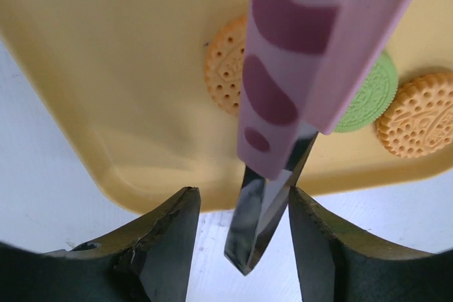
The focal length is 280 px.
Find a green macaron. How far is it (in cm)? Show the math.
Location: (374, 97)
Endpoints: (353, 130), (394, 65)
Size in the image = √((394 − 353)² + (130 − 65)²) = 77 px
Actual size ≈ 3.7 cm
Depth = focal length × actual size / size in the image = 280 × 3.7 / 77 = 13.5 cm
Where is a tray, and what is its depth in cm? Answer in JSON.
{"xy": [109, 54], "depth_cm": 12.5}
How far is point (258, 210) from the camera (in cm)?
13.6
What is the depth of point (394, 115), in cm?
14.4
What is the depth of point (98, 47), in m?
0.123
